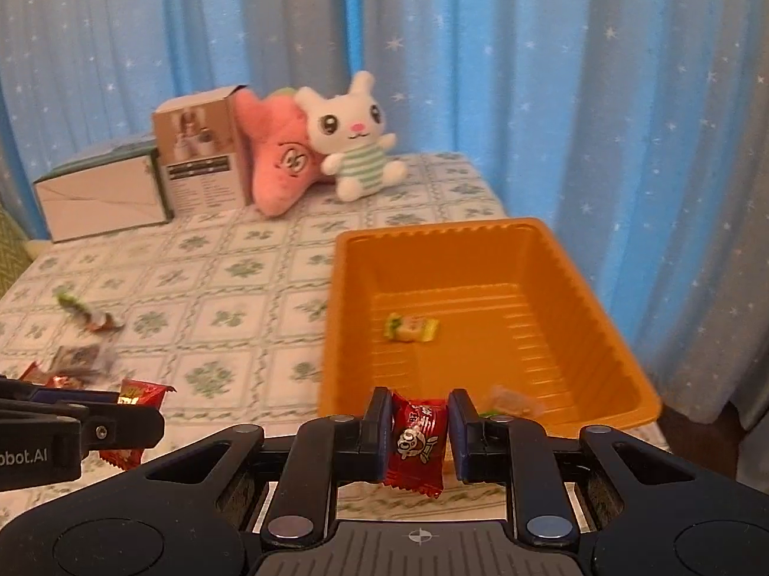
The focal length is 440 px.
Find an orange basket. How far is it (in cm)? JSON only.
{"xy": [524, 326], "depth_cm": 41.2}
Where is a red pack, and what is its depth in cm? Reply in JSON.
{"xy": [419, 441], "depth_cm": 12.6}
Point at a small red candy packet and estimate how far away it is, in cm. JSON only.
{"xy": [133, 392], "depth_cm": 16.2}
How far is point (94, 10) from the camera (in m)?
0.678
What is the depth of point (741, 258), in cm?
85.4
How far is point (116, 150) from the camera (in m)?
0.606
